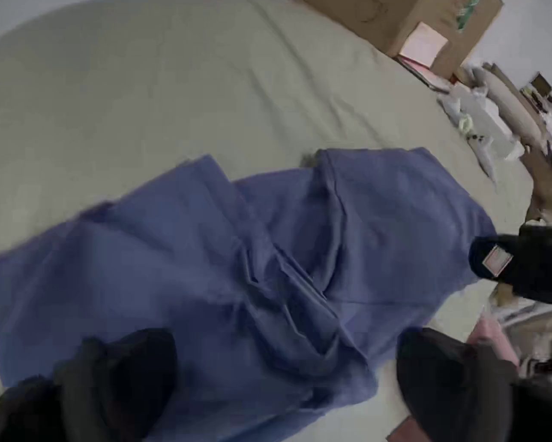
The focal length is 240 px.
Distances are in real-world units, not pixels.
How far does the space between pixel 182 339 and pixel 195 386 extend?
0.092 ft

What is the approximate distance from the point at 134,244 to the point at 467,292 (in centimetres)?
31.7

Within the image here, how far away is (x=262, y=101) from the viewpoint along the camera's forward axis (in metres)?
0.257

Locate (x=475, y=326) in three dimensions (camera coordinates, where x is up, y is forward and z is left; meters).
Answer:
(-0.118, 0.193, -0.220)

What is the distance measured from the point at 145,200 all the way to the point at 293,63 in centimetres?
32.1

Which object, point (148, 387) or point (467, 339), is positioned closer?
point (148, 387)

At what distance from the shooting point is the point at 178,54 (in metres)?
0.276

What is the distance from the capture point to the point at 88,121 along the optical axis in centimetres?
18.5

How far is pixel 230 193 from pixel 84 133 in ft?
0.546

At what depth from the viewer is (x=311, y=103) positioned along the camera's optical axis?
0.281 m

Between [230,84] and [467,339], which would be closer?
[467,339]

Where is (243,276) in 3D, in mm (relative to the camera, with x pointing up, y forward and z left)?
(-33, 143, 20)

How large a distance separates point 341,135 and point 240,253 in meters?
0.192

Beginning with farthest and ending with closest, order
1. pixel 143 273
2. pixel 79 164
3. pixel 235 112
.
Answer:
pixel 235 112 → pixel 79 164 → pixel 143 273

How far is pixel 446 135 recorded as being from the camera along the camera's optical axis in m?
0.392

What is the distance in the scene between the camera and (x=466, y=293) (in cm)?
20.9

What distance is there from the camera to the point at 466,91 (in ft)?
1.727

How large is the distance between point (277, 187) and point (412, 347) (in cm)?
13.8

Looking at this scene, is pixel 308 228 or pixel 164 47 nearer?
pixel 308 228

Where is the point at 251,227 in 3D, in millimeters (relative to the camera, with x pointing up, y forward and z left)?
(-4, 154, 16)

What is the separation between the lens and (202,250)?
0.473ft

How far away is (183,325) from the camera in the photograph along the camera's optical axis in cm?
12.6

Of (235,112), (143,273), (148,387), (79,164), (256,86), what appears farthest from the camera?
(256,86)
